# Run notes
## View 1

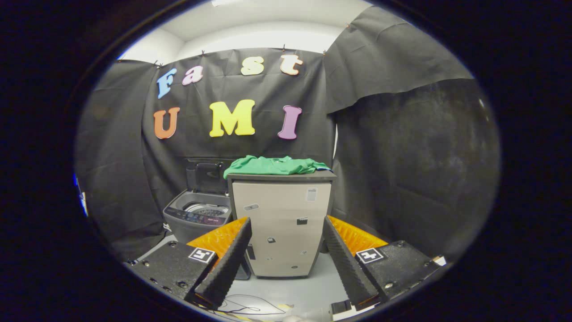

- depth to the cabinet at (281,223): 529 millimetres
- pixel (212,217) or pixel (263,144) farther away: Pixel (263,144)
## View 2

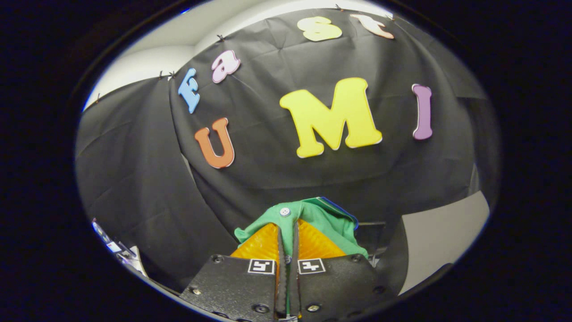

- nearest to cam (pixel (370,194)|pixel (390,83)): Pixel (390,83)
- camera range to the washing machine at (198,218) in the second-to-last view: 509 millimetres
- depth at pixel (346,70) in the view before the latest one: 637 millimetres
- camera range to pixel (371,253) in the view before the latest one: 64 millimetres
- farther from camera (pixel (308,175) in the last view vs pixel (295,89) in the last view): Pixel (308,175) in the last view
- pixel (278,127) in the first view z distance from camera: 1059 millimetres
